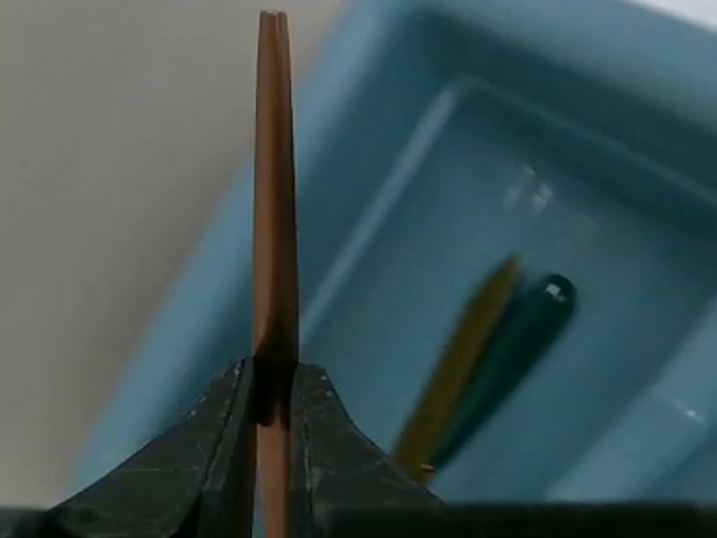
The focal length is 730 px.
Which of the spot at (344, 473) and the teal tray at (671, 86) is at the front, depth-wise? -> The spot at (344, 473)
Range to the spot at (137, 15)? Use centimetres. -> ~20.8 centimetres
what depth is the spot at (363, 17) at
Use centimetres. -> ~22.1 centimetres
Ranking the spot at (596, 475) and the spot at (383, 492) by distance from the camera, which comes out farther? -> The spot at (596, 475)
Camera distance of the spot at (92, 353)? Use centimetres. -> ~26.6 centimetres
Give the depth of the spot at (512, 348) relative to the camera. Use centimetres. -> ~25.4 centimetres
